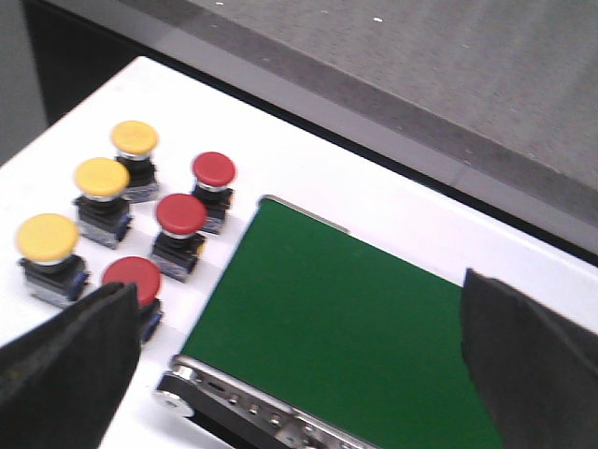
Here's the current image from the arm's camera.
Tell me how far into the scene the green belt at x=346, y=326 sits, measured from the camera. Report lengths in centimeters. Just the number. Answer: 33
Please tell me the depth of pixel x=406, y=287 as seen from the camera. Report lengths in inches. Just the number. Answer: 14
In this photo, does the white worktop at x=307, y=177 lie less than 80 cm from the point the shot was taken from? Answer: yes
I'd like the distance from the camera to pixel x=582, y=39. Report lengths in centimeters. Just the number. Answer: 74
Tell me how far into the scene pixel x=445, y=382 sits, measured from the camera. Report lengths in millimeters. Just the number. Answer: 324
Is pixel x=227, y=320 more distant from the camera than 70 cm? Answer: no
